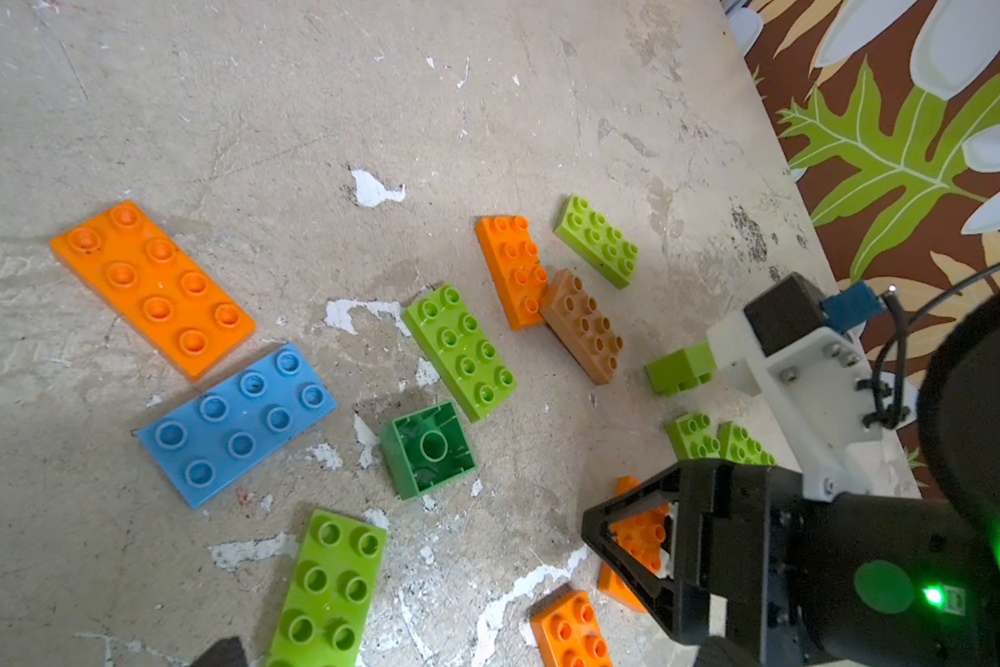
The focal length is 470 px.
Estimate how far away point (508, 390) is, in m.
0.246
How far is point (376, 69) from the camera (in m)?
0.275
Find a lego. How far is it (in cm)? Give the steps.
Pixel: (119, 252)
Opposite edges: (122, 317), (184, 252)
Apparent size = √((184 - 122)² + (317 - 252)²) = 90 px
Physical size ≈ 3.2 cm
Depth = focal length × physical size / apparent size = 470 × 3.2 / 90 = 16.7 cm
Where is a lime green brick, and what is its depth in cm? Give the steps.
Pixel: (311, 658)
Opposite edges: (283, 606), (364, 626)
Apparent size = √((364 - 283)² + (626 - 606)²) = 83 px
Physical size ≈ 3.1 cm
Depth = focal length × physical size / apparent size = 470 × 3.1 / 83 = 17.6 cm
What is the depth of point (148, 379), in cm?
17.6
